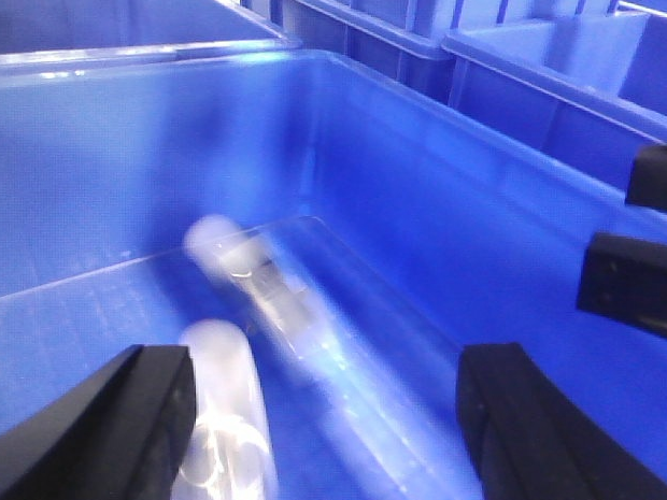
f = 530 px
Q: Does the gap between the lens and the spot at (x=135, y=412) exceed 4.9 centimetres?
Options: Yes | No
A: Yes
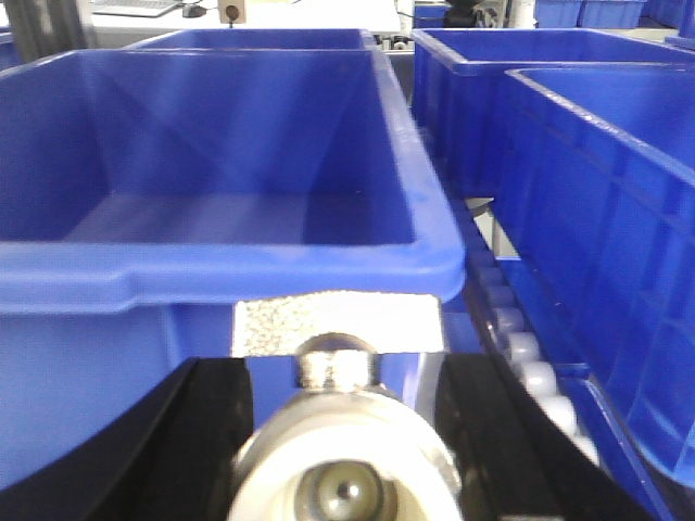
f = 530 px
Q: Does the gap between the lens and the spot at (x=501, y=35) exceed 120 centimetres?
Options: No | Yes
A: No
